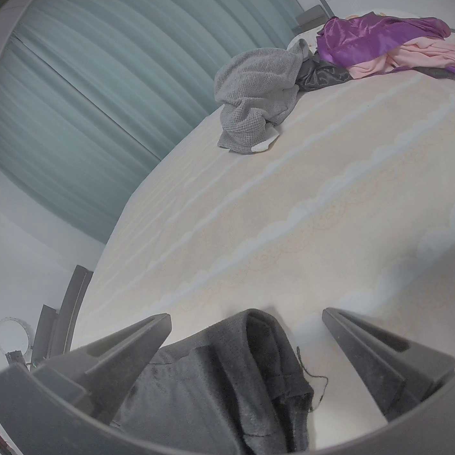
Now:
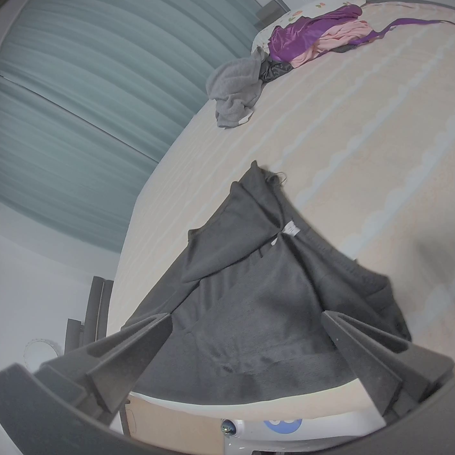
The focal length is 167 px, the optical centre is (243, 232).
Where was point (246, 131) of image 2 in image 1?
[261, 173]
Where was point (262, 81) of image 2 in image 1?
[300, 88]
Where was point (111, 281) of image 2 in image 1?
[91, 276]
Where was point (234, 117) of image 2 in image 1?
[245, 138]
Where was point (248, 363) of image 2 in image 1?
out of view
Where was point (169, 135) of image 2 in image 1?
[177, 133]
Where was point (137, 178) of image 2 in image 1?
[135, 172]
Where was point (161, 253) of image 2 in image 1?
[116, 319]
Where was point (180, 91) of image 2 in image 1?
[197, 87]
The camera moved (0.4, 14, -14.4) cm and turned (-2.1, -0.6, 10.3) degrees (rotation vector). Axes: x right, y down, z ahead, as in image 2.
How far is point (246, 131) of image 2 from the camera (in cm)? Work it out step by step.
Same point in image 1: (261, 173)
Lens distortion: too large to triangulate
Depth ≈ 32.8 cm
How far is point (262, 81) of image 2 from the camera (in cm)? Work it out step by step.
Same point in image 1: (300, 88)
Lens distortion: too large to triangulate
Depth ≈ 38.4 cm
